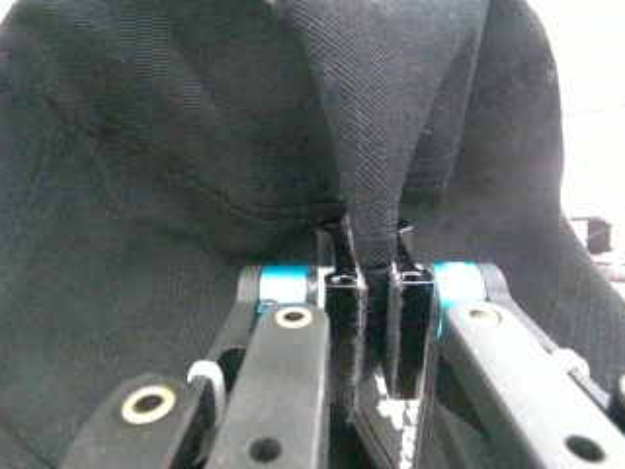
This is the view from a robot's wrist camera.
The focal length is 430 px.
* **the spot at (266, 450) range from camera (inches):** 2.0
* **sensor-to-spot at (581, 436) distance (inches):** 2.0
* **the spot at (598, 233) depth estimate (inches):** 56.2
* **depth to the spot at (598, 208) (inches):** 53.0
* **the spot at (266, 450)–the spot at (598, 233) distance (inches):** 66.6
